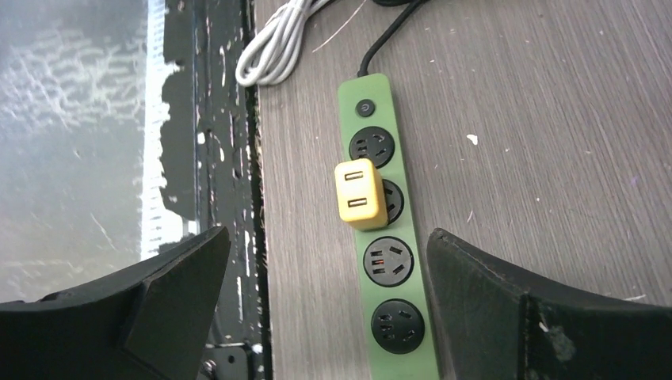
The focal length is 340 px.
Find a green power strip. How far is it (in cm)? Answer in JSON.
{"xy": [364, 93], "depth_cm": 28.6}
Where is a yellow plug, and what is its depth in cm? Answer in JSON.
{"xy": [360, 194], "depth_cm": 21.7}
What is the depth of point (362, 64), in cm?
30.4
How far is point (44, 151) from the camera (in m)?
0.42
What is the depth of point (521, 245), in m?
0.25
